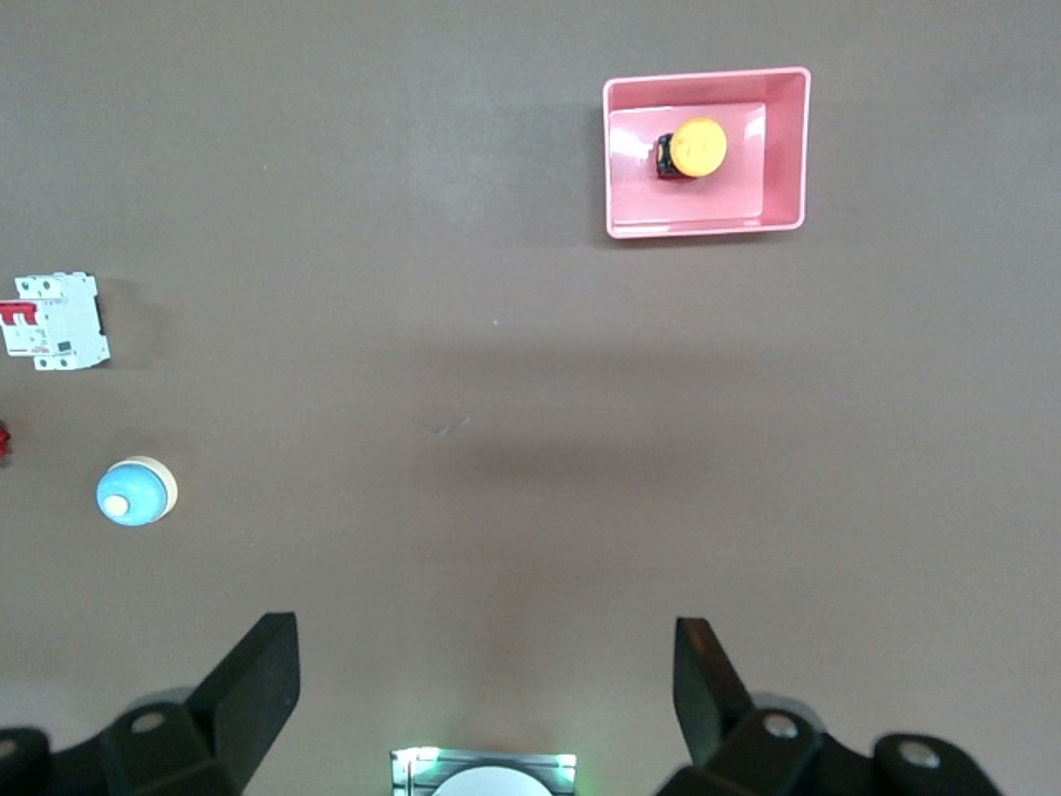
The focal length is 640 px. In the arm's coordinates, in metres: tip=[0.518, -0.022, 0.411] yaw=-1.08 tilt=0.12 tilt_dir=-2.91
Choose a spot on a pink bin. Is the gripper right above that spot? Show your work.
Pink bin: at (788, 166)
Going straight down, the gripper lands at: (532, 360)
Offset right in the picture ≈ 0.196 m
Offset up in the picture ≈ 0.154 m
Picture right, in the arm's axes = (cos(yaw), sin(yaw)) = (cos(-1.08), sin(-1.08)) = (0.471, -0.882)
Picture up, in the arm's axes = (-sin(yaw), cos(yaw)) = (0.882, 0.471)
Move = offset right × picture right + offset up × picture up = 0.196 × (0.471, -0.882) + 0.154 × (0.882, 0.471) = (0.228, -0.100) m
New position = tip + move = (0.518, -0.022) + (0.228, -0.100) = (0.746, -0.122) m
Length of the move = √(0.228² + (-0.100)²) = 0.249 m
Lined up (within 0.02 m)? 0.249 ≥ 0.02, so no
